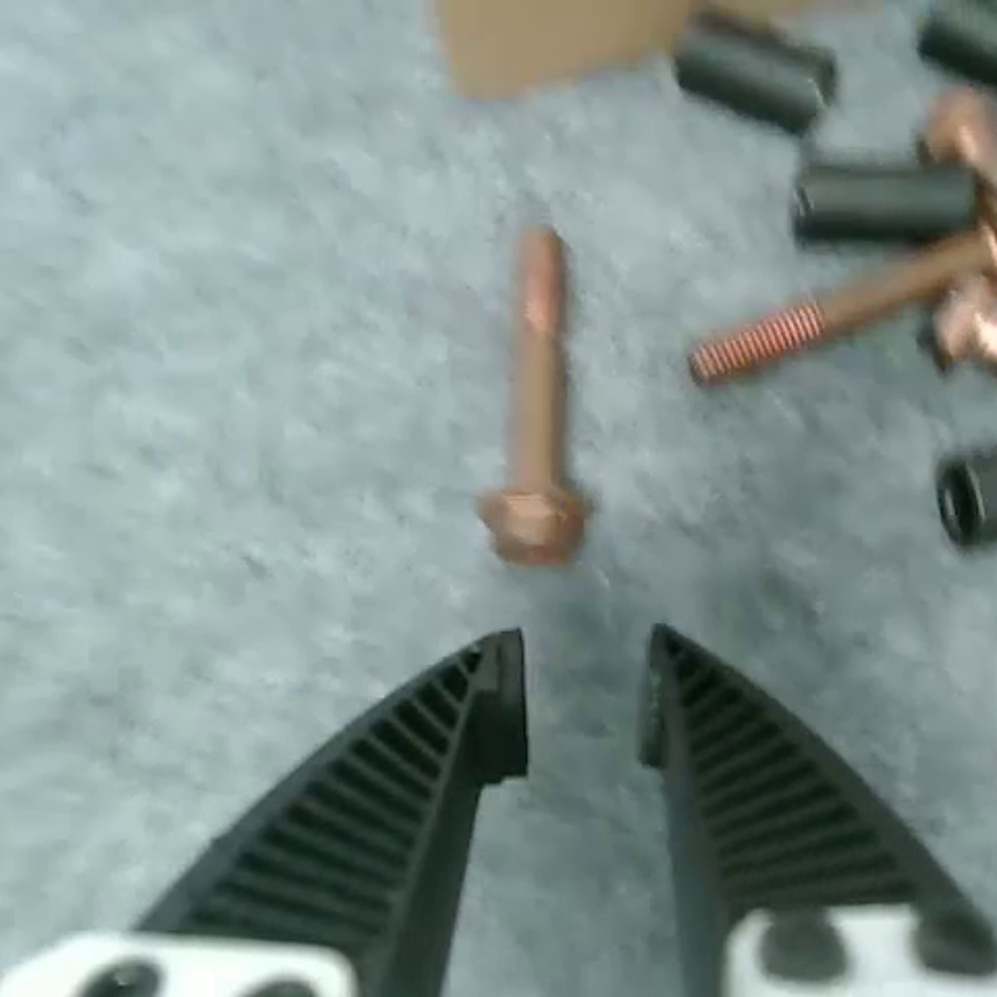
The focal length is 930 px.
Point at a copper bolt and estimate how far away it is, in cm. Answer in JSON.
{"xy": [964, 133], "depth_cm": 20.1}
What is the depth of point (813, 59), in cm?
20.8
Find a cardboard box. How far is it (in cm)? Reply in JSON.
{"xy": [507, 46], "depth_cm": 21.2}
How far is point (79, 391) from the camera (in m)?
0.204
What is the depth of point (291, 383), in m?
0.202
